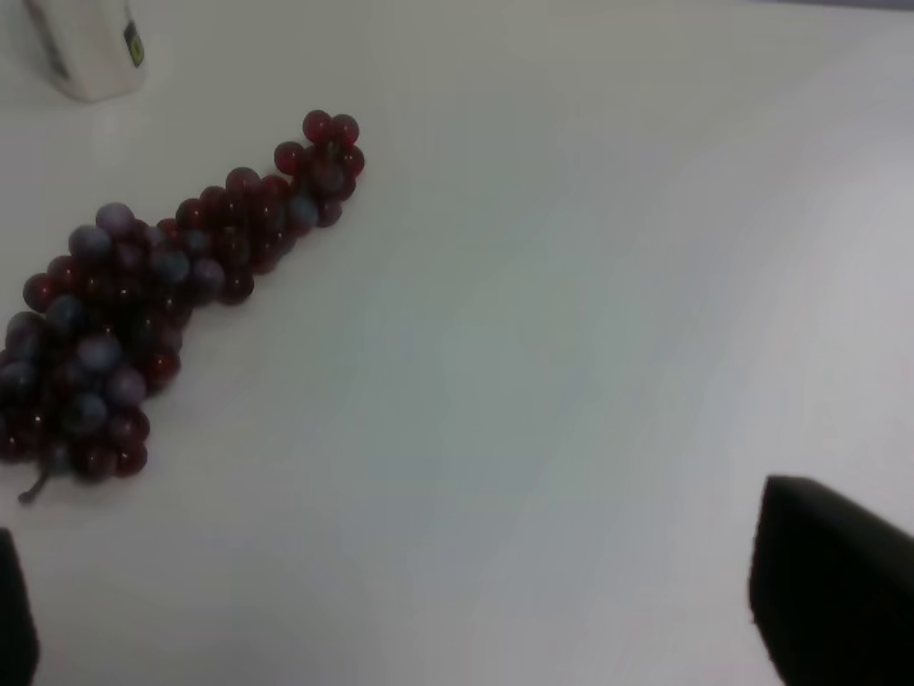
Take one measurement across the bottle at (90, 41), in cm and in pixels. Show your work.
Physical size ≈ 5.4 cm
Opposite edges: (47, 55), (137, 27)
Size in pixels = sqrt((137 - 47)^2 + (55 - 27)^2) = 94 px
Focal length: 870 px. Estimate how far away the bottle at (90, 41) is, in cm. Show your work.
Depth = focal length * physical size / size in pixels = 870 * 5.4 / 94 = 50.0 cm
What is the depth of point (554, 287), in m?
0.462
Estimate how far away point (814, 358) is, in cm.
43.8
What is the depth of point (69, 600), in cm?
36.4
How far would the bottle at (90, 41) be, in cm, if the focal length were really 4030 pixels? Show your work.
Depth = focal length * physical size / size in pixels = 4030 * 5.4 / 94 = 231.5 cm
